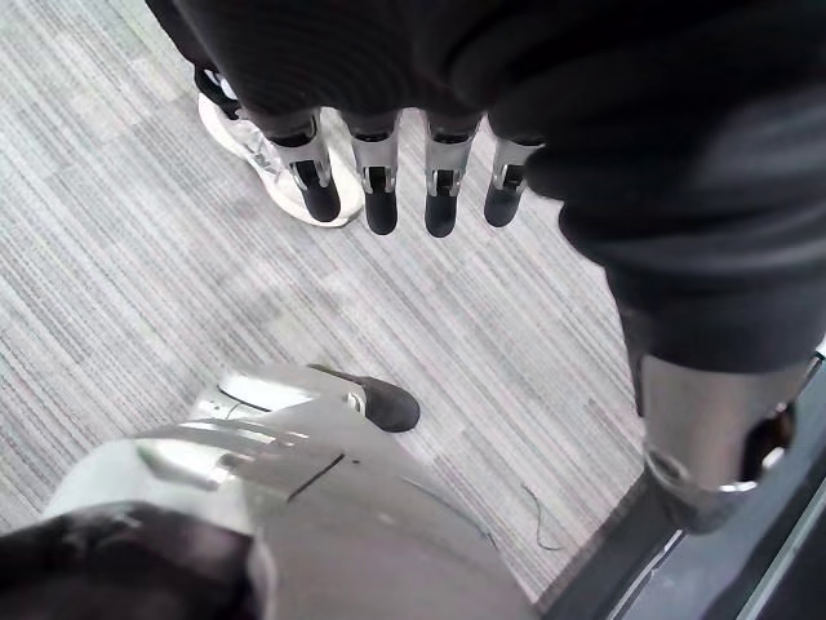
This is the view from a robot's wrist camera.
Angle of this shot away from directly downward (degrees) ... 12
